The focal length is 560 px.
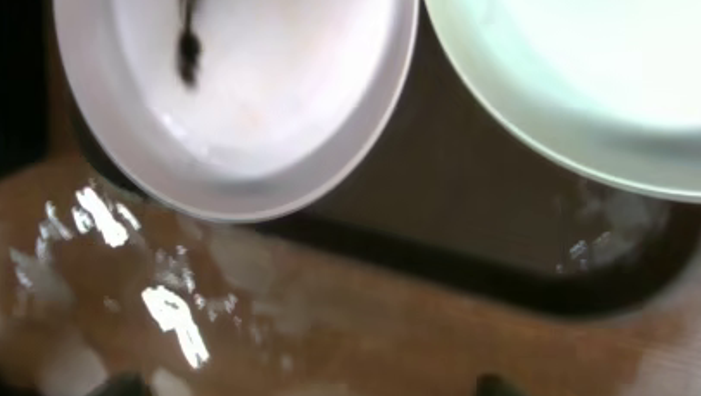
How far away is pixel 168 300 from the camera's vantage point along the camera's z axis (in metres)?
0.316

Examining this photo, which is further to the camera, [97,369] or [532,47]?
[97,369]

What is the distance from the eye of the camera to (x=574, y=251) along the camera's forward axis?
22.7 cm

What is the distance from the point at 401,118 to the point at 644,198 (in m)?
0.096

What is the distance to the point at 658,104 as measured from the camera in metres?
0.205

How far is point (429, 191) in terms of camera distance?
243 millimetres

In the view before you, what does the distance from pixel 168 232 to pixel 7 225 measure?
138mm

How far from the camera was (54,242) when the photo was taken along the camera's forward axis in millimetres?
342

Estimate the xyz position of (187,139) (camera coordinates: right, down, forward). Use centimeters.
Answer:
(-8.4, -3.0, 28.3)

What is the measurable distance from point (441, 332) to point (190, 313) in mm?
142

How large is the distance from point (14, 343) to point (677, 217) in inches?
16.10

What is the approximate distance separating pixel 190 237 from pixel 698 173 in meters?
0.230

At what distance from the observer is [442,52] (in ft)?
0.748

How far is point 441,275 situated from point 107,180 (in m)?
0.193

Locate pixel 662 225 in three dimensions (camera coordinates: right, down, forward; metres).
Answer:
(0.114, 0.010, 0.214)

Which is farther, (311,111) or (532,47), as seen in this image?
(311,111)

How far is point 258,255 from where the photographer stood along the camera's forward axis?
0.938ft

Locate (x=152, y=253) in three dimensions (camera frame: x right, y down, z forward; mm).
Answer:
(-113, 32, 313)

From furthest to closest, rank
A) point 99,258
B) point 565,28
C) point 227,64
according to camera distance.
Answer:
point 99,258
point 227,64
point 565,28

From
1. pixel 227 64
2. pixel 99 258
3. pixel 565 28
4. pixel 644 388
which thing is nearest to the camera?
pixel 565 28

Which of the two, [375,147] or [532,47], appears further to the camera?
[375,147]

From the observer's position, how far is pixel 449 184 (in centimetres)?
23.9

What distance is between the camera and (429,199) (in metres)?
0.244
